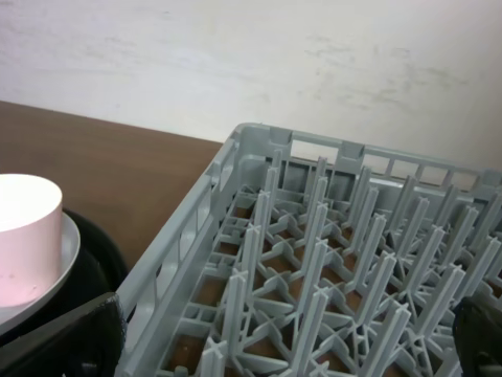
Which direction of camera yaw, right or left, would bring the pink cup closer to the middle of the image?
left
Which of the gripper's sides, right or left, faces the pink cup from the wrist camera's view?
left
